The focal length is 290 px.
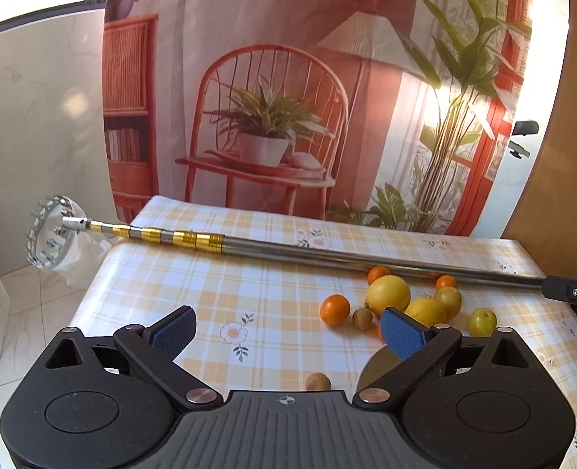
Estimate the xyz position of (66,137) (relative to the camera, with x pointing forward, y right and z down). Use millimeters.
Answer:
(834, -835, -370)

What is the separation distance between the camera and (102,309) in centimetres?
31.4

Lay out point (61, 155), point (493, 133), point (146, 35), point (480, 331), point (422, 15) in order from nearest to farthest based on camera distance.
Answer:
point (480, 331) → point (422, 15) → point (146, 35) → point (493, 133) → point (61, 155)

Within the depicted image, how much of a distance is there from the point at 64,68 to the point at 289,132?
86.2cm

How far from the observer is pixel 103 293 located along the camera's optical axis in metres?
0.336

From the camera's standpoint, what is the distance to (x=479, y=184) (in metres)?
0.756

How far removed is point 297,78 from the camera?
2.183ft

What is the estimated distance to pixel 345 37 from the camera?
23.27 inches

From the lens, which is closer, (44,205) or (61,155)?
(44,205)

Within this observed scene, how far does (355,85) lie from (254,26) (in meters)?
0.294

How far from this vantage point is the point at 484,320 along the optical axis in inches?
13.22

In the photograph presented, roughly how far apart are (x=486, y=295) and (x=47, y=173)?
1.387 m

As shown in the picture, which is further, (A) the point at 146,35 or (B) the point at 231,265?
(A) the point at 146,35

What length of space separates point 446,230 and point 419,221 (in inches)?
4.11

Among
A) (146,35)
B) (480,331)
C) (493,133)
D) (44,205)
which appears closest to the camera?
(480,331)

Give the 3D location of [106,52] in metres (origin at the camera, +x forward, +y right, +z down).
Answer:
(0.615, -0.531, -0.536)

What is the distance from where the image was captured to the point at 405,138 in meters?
0.726

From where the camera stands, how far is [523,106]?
0.675 m

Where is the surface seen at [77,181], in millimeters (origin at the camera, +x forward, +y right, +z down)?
(944, -844, -218)

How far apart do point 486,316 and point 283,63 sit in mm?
688

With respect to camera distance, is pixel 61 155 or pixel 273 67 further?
pixel 61 155

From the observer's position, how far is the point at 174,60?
643 mm

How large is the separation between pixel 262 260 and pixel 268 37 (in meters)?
0.550
